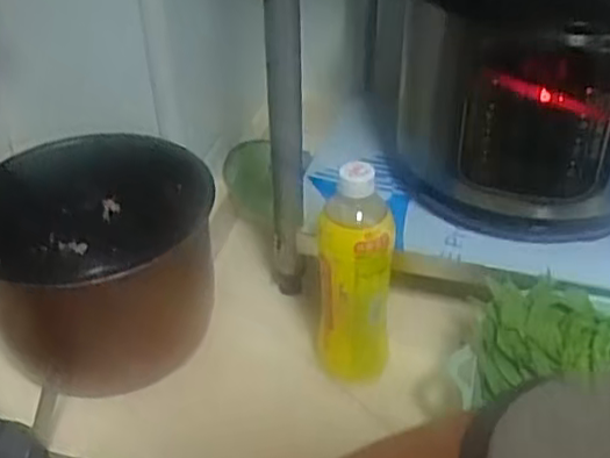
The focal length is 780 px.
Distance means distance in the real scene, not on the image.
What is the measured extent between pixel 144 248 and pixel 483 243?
0.374m

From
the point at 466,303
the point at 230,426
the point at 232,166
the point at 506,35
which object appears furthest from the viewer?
the point at 232,166

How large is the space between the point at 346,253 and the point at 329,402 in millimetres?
154

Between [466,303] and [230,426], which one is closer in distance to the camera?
[230,426]

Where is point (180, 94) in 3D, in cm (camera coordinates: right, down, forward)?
(-16.0, -17.2, 99.5)

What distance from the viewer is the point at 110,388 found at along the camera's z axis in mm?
734

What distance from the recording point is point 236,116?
1004 mm

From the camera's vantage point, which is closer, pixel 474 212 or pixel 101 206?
pixel 474 212

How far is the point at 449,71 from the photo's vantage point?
0.703 meters

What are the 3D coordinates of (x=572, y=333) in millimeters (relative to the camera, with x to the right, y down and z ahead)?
(220, 86, 654)

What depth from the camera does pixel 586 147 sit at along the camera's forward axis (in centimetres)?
67.9

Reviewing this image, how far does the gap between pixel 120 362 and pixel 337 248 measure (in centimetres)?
24.2

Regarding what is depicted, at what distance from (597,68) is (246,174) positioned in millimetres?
485

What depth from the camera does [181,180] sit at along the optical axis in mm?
822

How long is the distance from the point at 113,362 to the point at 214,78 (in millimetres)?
389

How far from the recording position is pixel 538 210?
0.723 metres

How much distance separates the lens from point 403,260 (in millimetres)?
767

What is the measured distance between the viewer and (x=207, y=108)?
1.008m

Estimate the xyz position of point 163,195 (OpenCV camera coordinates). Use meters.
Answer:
(-0.154, -0.036, 0.840)

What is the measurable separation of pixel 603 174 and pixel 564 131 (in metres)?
0.087

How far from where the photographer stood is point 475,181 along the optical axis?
0.704m

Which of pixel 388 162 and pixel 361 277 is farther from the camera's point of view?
pixel 388 162

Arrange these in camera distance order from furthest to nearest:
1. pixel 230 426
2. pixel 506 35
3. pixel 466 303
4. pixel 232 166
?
pixel 232 166 → pixel 466 303 → pixel 230 426 → pixel 506 35
